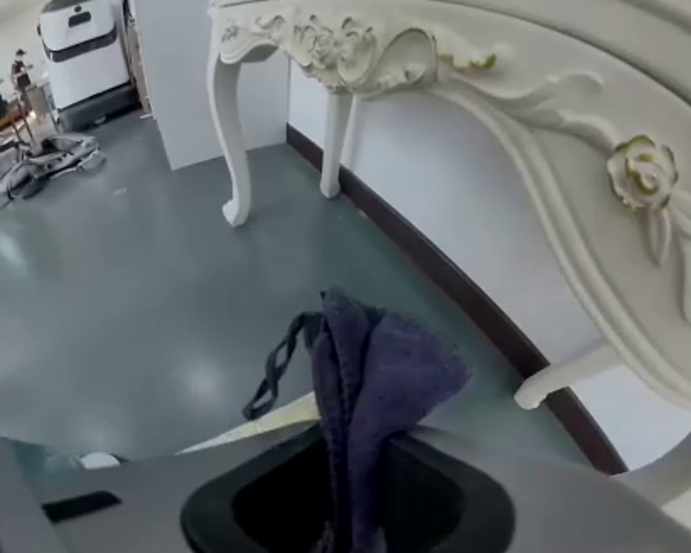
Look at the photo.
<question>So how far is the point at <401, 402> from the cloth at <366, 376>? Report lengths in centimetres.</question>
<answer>About 1.7 centimetres</answer>
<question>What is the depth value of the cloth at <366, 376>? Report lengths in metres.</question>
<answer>About 0.096 metres</answer>
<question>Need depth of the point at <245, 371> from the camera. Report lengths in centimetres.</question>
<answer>About 54.9 centimetres</answer>
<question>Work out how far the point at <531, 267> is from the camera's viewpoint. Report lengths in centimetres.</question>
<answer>About 51.5 centimetres</answer>
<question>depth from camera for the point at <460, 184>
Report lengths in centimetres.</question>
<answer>About 60.1 centimetres</answer>
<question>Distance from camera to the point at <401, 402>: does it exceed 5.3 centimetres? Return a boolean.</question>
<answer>True</answer>
